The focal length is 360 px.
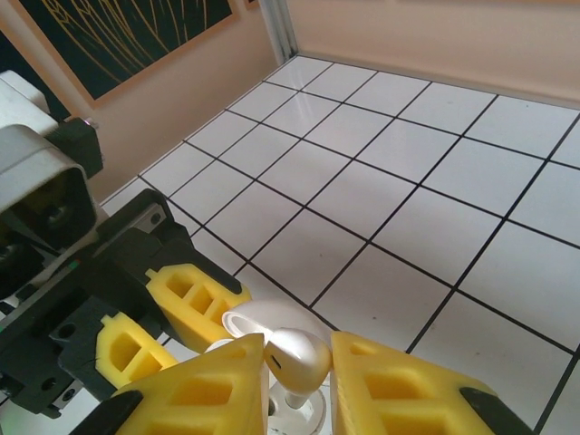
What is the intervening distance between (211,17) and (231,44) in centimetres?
6.4

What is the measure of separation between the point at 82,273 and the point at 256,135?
0.473 meters

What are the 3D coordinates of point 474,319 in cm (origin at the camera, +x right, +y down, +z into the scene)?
(16.3, 8.7, 31.4)

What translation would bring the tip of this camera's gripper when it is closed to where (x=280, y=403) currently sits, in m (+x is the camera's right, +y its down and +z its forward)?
(-0.005, 0.027, 0.027)

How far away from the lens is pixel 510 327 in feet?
0.990

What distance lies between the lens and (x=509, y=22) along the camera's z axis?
465 mm

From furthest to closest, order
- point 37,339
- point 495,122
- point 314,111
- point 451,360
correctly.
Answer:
point 314,111 → point 495,122 → point 451,360 → point 37,339

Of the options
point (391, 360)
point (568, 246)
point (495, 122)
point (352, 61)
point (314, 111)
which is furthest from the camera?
point (352, 61)

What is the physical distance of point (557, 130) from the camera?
0.425m

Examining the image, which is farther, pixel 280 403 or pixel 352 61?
pixel 352 61

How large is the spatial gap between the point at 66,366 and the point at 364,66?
2.145 feet

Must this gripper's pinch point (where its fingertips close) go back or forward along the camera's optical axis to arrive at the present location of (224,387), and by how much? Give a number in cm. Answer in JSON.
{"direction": "back", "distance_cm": 2.3}

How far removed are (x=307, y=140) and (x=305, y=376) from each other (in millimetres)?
483

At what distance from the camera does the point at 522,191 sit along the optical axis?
38.5 centimetres

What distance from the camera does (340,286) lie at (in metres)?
0.371

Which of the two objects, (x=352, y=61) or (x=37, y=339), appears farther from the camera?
(x=352, y=61)

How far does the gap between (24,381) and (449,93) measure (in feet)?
1.870

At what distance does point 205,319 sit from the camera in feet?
0.470

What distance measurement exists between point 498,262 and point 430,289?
71 mm

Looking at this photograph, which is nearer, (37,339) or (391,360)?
(391,360)

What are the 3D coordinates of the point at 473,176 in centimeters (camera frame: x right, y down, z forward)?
(21.5, -5.3, 41.5)

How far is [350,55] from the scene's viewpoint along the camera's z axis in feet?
2.287

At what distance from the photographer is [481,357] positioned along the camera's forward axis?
293mm

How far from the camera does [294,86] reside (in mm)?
659

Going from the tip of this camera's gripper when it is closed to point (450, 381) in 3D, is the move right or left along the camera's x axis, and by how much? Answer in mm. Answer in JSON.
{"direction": "right", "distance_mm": 27}

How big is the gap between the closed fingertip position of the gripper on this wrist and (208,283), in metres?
0.068

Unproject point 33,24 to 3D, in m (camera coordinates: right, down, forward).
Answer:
(-0.357, -0.276, 0.496)
